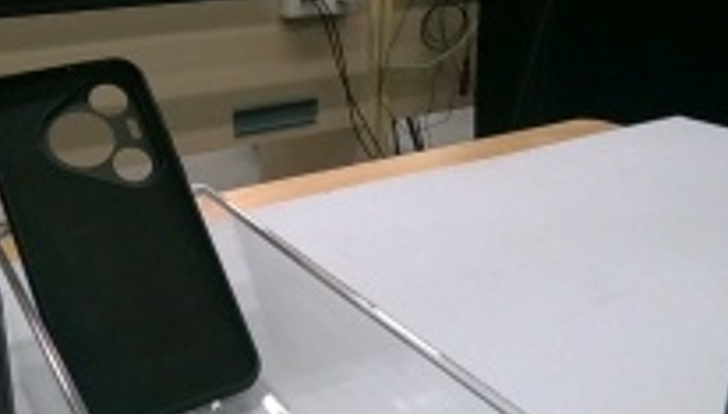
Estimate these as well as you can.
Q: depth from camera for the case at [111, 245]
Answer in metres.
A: 0.317
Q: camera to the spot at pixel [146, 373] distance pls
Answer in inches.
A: 11.8
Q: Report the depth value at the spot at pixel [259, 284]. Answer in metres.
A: 0.313
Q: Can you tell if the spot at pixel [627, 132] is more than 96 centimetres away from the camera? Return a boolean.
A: false
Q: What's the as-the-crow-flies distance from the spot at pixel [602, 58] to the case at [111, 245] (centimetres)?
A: 156.3
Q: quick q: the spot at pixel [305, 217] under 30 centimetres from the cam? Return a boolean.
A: false
